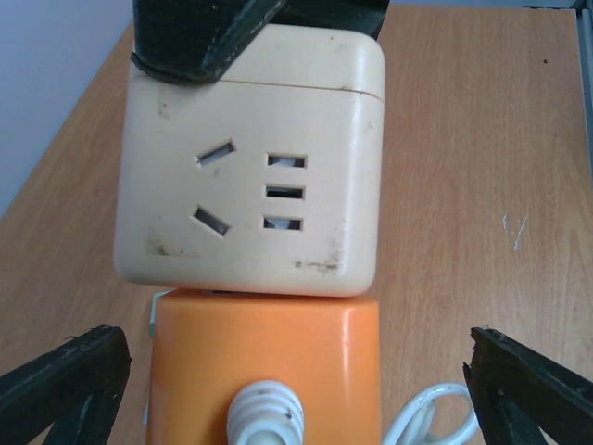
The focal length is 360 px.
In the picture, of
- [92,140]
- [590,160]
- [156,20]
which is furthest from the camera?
[92,140]

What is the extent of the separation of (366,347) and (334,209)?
0.028 meters

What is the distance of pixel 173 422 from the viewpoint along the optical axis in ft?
0.234

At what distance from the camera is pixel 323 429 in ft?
0.229

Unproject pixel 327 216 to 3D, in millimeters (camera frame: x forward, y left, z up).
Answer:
(73, -7, 1)

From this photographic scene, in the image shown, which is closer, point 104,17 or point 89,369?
point 89,369

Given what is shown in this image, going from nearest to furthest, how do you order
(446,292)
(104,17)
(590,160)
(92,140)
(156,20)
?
(156,20), (446,292), (590,160), (92,140), (104,17)

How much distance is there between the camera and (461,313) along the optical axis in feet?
1.143

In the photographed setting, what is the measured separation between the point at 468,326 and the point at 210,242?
1.116 ft

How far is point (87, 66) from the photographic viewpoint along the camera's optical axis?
1.907 ft

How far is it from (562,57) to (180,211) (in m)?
0.589

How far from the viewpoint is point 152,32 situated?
6.8 centimetres

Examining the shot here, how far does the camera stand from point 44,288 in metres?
0.422

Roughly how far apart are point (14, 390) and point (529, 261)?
0.414 m

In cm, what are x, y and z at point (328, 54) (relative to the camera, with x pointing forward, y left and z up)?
(7.3, -0.7, 3.4)

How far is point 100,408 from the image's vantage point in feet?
0.269

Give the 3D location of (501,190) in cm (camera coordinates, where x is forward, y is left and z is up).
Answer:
(40.0, -23.1, 3.2)

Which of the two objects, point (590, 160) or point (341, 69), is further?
point (590, 160)

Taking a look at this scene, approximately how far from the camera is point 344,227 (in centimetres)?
7.3

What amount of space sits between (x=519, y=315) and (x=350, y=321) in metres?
0.344

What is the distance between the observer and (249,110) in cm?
7.3

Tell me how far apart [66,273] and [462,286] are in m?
0.443

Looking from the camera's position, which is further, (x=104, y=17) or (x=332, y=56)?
(x=104, y=17)
